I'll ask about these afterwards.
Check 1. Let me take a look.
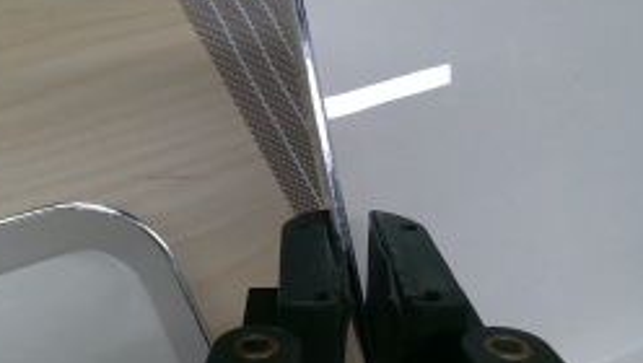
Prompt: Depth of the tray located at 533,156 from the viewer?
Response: 0.152 m

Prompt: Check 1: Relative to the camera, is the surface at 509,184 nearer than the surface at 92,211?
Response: Yes

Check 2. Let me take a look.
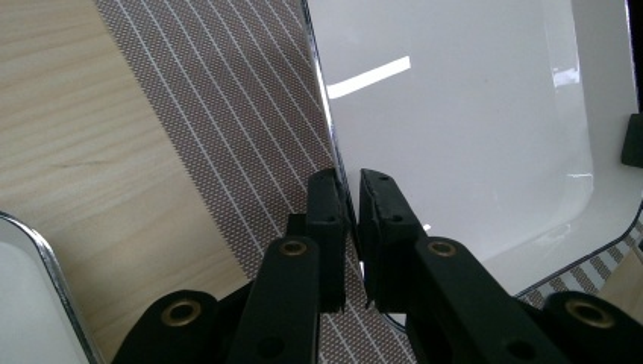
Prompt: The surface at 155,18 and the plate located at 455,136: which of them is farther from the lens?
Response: The surface at 155,18

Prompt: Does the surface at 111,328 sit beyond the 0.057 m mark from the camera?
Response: Yes

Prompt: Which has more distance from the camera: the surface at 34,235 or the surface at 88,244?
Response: The surface at 88,244

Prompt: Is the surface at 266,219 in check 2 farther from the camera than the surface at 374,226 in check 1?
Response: Yes

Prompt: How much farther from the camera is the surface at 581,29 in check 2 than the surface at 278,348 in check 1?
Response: 0.081 m

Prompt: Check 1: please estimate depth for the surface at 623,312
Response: 0.158 m

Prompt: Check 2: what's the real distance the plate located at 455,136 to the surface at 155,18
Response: 0.185 m

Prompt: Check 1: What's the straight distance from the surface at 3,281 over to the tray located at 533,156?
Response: 0.162 m

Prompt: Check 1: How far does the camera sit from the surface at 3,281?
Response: 0.171 m

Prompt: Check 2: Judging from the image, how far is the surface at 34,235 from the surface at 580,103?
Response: 0.240 m

